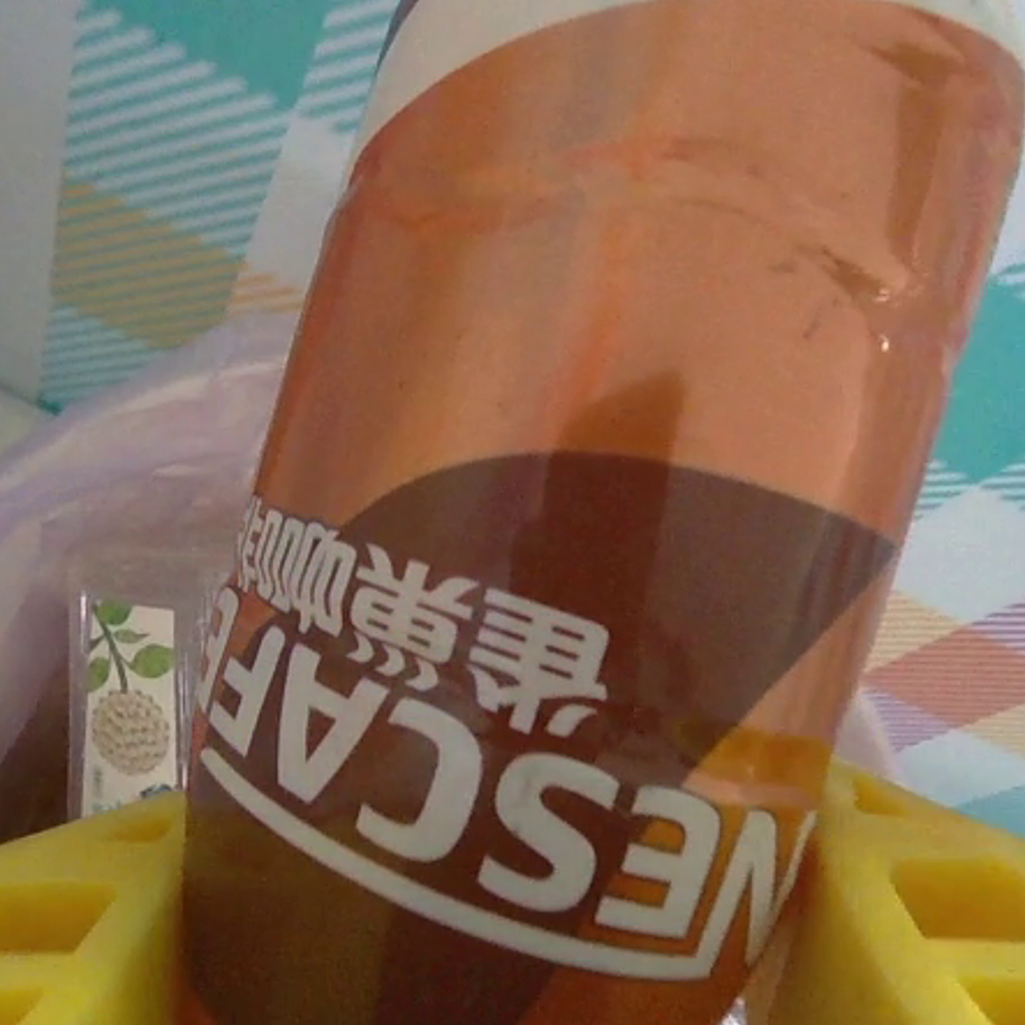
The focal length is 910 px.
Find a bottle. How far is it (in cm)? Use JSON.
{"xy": [660, 244], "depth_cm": 6.2}
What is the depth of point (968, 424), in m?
0.400
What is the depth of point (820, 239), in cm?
6.3
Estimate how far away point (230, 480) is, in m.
0.246
